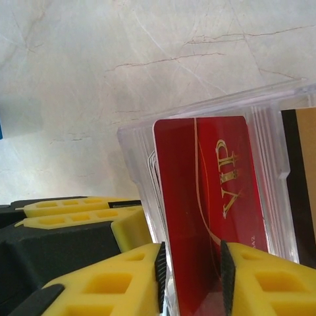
Counting only the direction the gripper points, the red credit card at (x=205, y=191) is ahead of the jaw tips by 1.4 cm.
Laterally, the red credit card at (x=205, y=191) lies away from the gripper tips by 0.5 cm right.
To point straight at the red credit card at (x=205, y=191), the robot's hand shifts in its camera picture up.
